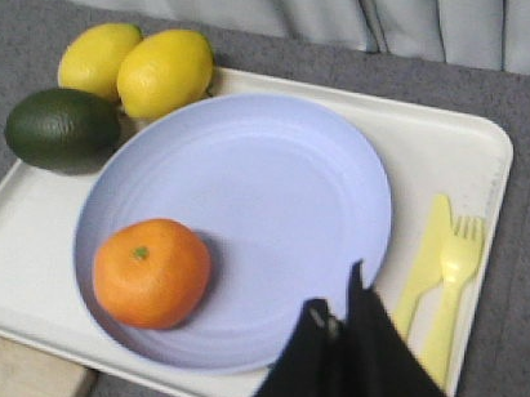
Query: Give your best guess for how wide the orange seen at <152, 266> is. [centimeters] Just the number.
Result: 7.1
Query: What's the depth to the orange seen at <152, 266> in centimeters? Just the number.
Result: 38.8
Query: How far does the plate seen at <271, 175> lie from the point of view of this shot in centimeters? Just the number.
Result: 49.0
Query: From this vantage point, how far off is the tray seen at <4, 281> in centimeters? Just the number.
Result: 46.3
